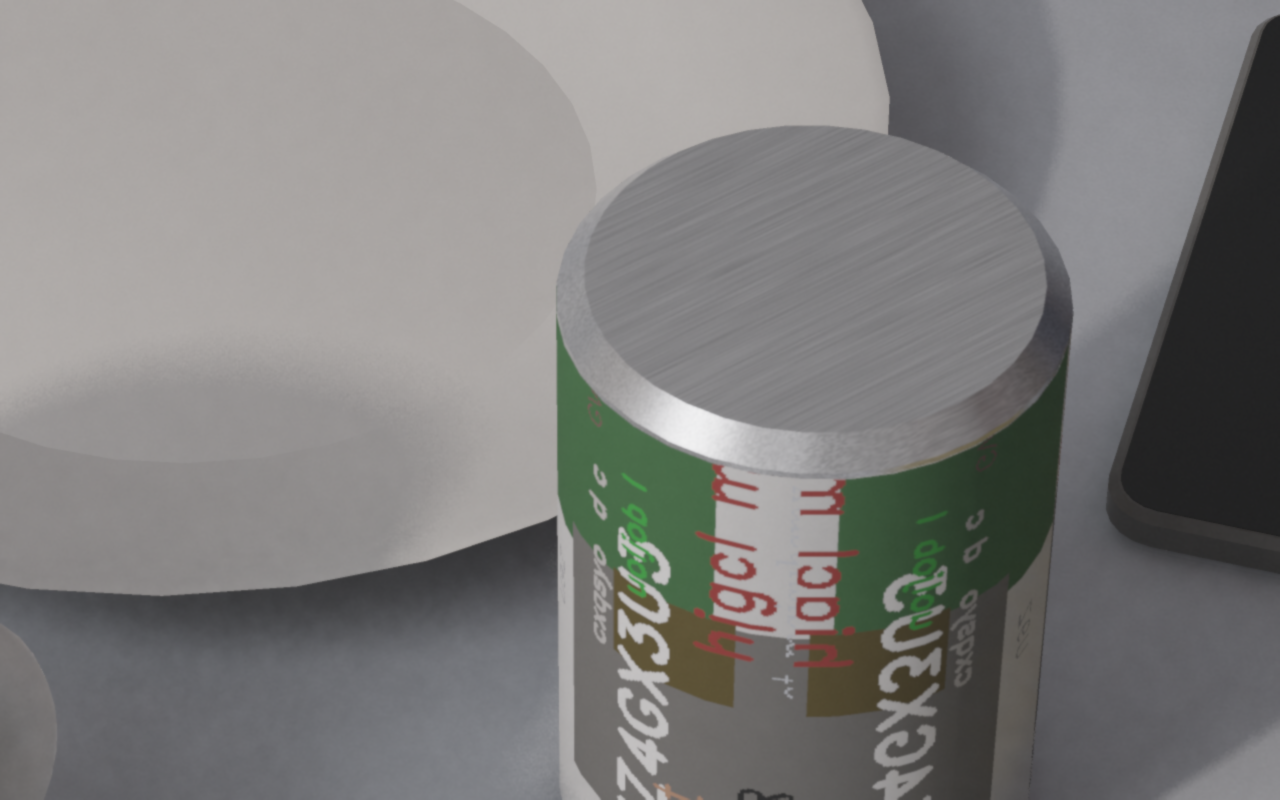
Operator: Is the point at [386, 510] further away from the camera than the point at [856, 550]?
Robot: Yes.
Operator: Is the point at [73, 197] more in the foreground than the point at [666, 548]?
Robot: No.
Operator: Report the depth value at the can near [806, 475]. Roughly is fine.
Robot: Approximately 663 mm.
